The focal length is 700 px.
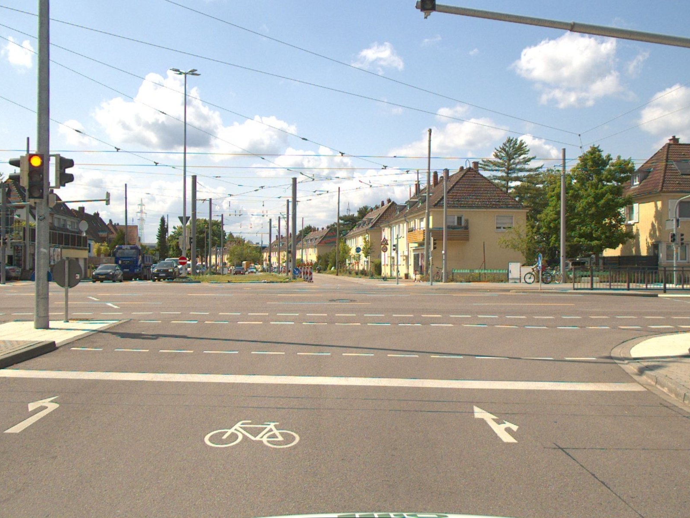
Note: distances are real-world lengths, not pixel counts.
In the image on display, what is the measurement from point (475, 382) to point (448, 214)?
55262 millimetres

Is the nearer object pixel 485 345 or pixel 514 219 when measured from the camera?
pixel 485 345

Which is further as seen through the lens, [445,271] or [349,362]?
[445,271]

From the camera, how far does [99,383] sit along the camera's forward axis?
817 cm

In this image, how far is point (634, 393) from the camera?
325 inches

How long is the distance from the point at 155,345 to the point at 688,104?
34.3ft

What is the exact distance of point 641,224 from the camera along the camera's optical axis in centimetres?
5128

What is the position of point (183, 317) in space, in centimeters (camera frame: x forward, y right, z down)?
(1582, -365, 126)

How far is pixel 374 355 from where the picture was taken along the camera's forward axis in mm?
10903

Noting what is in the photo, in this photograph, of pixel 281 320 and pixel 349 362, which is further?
pixel 281 320

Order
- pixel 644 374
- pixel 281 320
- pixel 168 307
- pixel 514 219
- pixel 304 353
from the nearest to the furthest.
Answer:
pixel 644 374, pixel 304 353, pixel 281 320, pixel 168 307, pixel 514 219

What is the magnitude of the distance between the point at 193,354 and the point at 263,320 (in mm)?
5167

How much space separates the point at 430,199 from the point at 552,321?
53646 millimetres

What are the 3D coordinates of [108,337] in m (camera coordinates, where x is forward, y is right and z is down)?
(12.29, -4.15, 1.31)

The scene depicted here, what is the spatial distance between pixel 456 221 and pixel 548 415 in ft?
188

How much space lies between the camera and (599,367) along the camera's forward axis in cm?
1010

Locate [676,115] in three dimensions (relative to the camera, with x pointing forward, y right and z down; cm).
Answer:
(1307, 629, -259)

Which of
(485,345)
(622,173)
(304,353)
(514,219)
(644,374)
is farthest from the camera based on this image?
(514,219)

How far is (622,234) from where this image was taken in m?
48.0

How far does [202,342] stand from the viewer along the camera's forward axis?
11931mm

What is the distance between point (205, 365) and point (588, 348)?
6.65m

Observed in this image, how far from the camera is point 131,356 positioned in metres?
10.3

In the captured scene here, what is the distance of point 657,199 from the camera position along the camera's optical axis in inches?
1935
